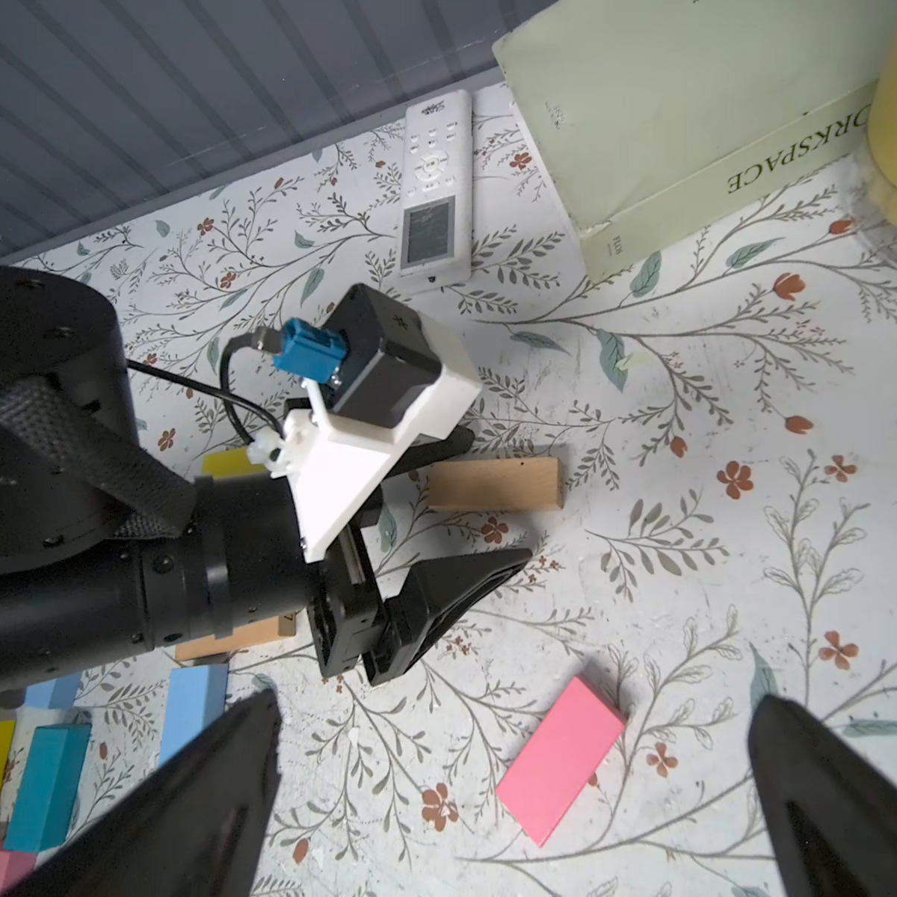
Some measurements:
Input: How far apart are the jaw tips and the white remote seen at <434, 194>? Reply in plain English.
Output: The distance separating the white remote seen at <434, 194> from the fingertips is 339mm.
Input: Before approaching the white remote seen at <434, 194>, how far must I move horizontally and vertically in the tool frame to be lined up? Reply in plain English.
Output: The sideways and vertical offset from the gripper's axis to the white remote seen at <434, 194> is 65mm left and 74mm up.
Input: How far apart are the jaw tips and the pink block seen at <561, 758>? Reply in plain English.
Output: The distance separating the pink block seen at <561, 758> from the fingertips is 152mm.
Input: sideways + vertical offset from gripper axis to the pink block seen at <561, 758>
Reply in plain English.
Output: The alignment correction needed for the pink block seen at <561, 758> in the gripper frame is 16mm right and 129mm down.
